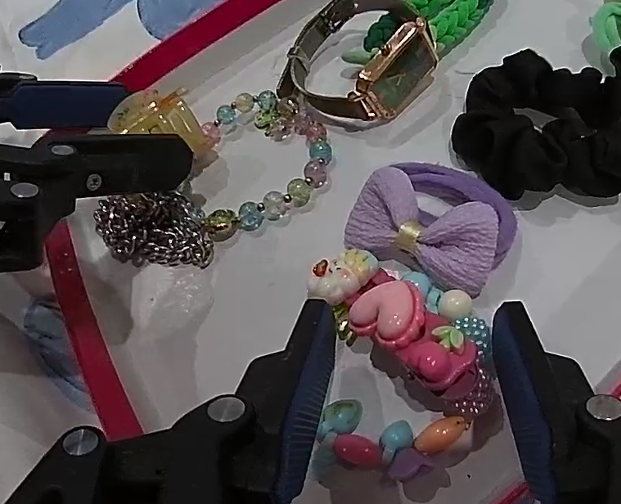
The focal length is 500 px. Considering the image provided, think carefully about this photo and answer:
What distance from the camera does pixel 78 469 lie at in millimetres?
71

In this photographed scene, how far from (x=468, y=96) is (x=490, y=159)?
31 millimetres

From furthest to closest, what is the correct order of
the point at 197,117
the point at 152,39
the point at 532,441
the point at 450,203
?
1. the point at 152,39
2. the point at 197,117
3. the point at 450,203
4. the point at 532,441

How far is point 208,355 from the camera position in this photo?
15.9 centimetres

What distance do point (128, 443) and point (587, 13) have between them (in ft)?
0.73

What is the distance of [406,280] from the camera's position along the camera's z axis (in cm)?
12.8

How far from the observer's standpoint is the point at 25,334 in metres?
0.17

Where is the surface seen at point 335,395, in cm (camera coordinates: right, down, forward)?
(0.6, 4.1, 13.9)

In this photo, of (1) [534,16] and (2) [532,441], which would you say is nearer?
(2) [532,441]

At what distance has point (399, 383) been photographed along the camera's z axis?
13.4 cm

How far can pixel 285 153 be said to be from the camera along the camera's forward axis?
0.18 metres

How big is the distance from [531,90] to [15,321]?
205mm

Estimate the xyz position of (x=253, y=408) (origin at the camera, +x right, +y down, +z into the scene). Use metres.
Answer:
(-0.011, 0.027, 0.085)

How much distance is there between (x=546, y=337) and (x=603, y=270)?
0.03 metres

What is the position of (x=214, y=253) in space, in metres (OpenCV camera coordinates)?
(-0.034, 0.001, 0.175)

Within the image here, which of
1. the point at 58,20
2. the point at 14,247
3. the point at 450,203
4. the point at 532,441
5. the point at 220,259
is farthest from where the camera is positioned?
the point at 58,20

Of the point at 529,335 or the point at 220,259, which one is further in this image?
the point at 220,259

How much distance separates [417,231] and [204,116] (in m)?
0.11

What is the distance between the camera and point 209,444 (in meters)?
0.08

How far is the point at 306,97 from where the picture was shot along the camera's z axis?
0.619 ft

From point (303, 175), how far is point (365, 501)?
0.361 feet

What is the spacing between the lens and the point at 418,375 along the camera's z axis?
0.372ft

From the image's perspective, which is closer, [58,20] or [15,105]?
[15,105]
